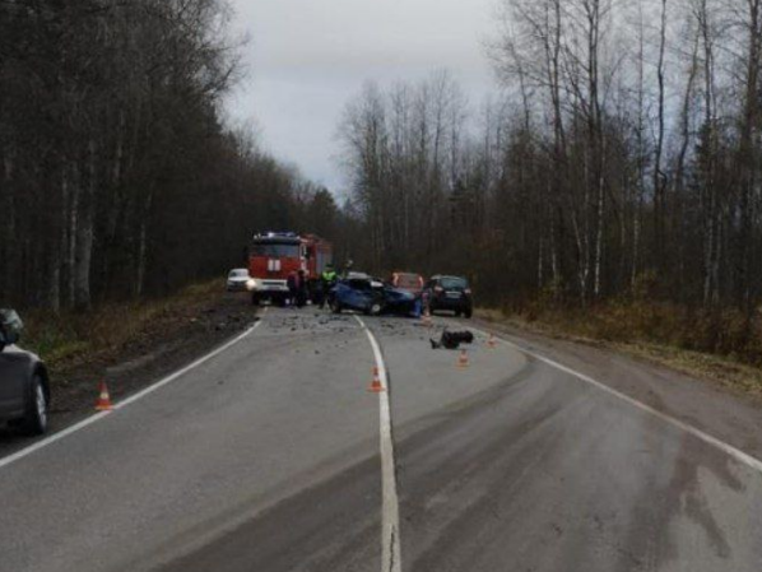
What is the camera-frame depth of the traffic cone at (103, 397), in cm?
1252.7
